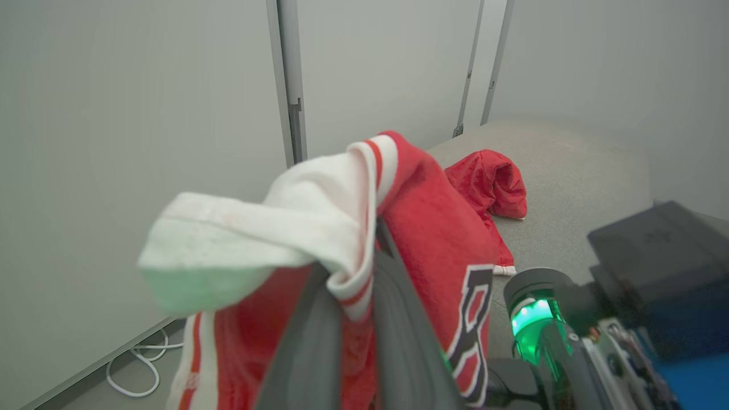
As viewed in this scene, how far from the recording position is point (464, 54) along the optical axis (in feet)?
4.310

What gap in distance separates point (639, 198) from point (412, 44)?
801mm

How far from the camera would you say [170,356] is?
0.625 metres

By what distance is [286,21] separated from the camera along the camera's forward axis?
0.615 meters

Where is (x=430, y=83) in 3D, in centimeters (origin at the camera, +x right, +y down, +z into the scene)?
(28.1, -47.9, 117.2)

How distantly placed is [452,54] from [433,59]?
176 millimetres

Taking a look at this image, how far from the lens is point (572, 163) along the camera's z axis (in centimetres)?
68.5

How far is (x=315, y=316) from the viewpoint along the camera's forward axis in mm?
62

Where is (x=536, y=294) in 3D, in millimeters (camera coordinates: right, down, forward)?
(98, 56, 155)

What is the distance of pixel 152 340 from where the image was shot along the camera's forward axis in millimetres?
650

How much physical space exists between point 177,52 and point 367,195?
578 millimetres

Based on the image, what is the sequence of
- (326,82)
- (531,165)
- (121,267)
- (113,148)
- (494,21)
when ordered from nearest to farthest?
1. (113,148)
2. (121,267)
3. (531,165)
4. (326,82)
5. (494,21)

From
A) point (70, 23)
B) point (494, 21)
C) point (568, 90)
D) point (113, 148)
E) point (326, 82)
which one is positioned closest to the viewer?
point (70, 23)

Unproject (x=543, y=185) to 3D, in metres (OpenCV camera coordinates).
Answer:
(0.377, -0.022, 0.578)

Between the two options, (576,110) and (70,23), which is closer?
(70,23)

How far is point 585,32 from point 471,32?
1.513 ft

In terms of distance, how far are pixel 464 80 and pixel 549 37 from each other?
15.42 inches

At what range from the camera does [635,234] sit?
0.072 metres

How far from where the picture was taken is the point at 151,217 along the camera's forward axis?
1.753 ft

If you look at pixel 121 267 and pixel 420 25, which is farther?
pixel 420 25

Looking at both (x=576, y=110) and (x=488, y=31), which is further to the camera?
(x=488, y=31)

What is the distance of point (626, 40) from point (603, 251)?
4.445 ft

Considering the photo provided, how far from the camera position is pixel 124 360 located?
611mm
